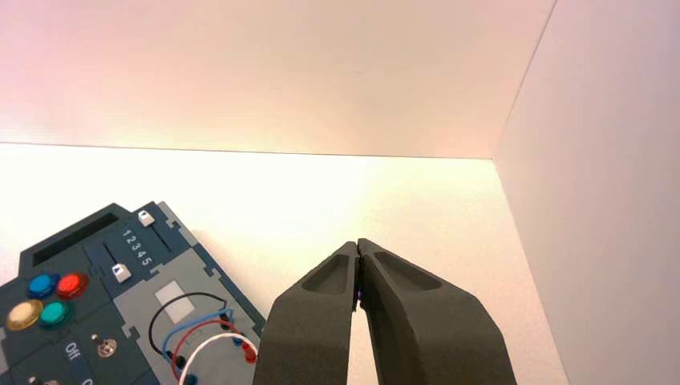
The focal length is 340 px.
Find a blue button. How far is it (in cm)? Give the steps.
Pixel: (41, 286)
Edges: (29, 285), (54, 285)
Size in pixels = 54 - 29 = 25 px
True size ~ 2.6 cm
Depth = focal length * true size / size in pixels = 340 * 2.6 / 25 = 35.4 cm
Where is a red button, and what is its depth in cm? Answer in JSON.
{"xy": [71, 285], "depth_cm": 38.0}
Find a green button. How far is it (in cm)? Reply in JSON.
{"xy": [55, 313], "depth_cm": 35.8}
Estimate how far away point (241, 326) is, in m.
0.354
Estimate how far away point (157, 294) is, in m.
0.381
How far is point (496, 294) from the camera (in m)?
0.466
